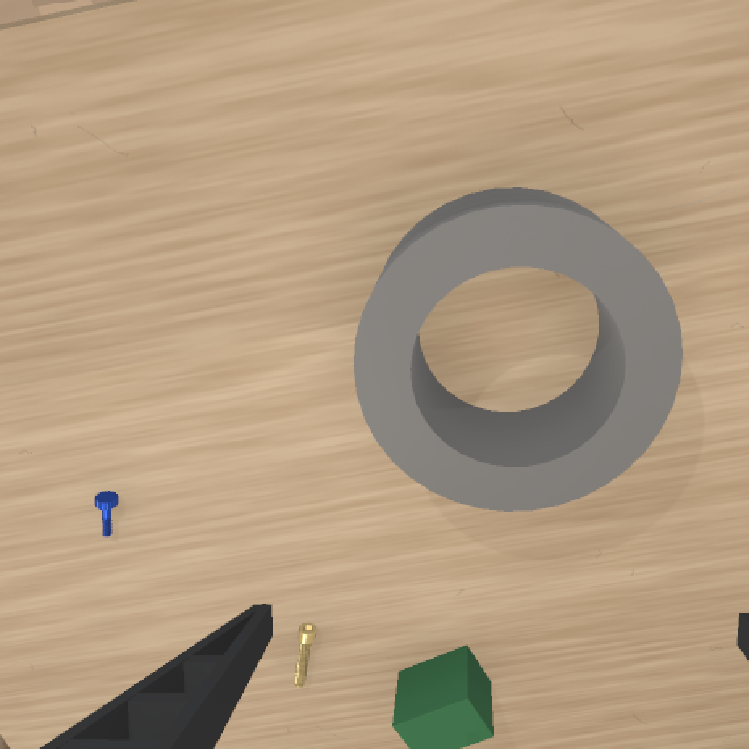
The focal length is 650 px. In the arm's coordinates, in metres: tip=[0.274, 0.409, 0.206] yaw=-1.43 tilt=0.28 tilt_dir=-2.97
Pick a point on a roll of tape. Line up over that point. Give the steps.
Roll of tape: pixel (549, 433)
Going straight down, the gripper lands at: (485, 377)
Error right in the image ≈ 0.026 m
Error up in the image ≈ -0.012 m
Image right, in the arm's axes = (cos(yaw), sin(yaw)) = (cos(-1.43), sin(-1.43)) = (0.140, -0.990)
Image up, in the arm's axes = (-sin(yaw), cos(yaw)) = (0.990, 0.140)
Move = error right × image right + error up × image up = 0.026 × (0.140, -0.990) + (-0.012) × (0.990, 0.140) = (-0.008, -0.027) m
Target = tip + move = (0.274, 0.409) + (-0.008, -0.027) = (0.266, 0.382) m
Length of the move = √((-0.008)² + (-0.027)²) = 0.028 m
Lined up before moving (within 0.02 m)? 0.028 ≥ 0.02, so no
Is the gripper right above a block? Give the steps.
Block: pixel (443, 704)
Going straight down, the gripper lands at: (485, 377)
Error right in the image ≈ -0.015 m
Error up in the image ≈ -0.158 m
Image right, in the arm's axes = (cos(yaw), sin(yaw)) = (cos(-1.43), sin(-1.43)) = (0.140, -0.990)
Image up, in the arm's axes = (-sin(yaw), cos(yaw)) = (0.990, 0.140)
Move = error right × image right + error up × image up = -0.015 × (0.140, -0.990) + (-0.158) × (0.990, 0.140) = (-0.159, -0.007) m
Target = tip + move = (0.274, 0.409) + (-0.159, -0.007) = (0.115, 0.402) m
Length of the move = √((-0.159)² + (-0.007)²) = 0.159 m
Lined up (within 0.02 m)? 0.159 ≥ 0.02, so no
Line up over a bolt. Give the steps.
Bolt: pixel (304, 652)
Going straight down, the gripper lands at: (485, 377)
Error right in the image ≈ -0.087 m
Error up in the image ≈ -0.152 m
Image right, in the arm's axes = (cos(yaw), sin(yaw)) = (cos(-1.43), sin(-1.43)) = (0.140, -0.990)
Image up, in the arm's axes = (-sin(yaw), cos(yaw)) = (0.990, 0.140)
Move = error right × image right + error up × image up = -0.087 × (0.140, -0.990) + (-0.152) × (0.990, 0.140) = (-0.163, 0.065) m
Target = tip + move = (0.274, 0.409) + (-0.163, 0.065) = (0.111, 0.474) m
Length of the move = √((-0.163)² + 0.065²) = 0.175 m
Lined up before moving (within 0.02 m)? 0.175 ≥ 0.02, so no
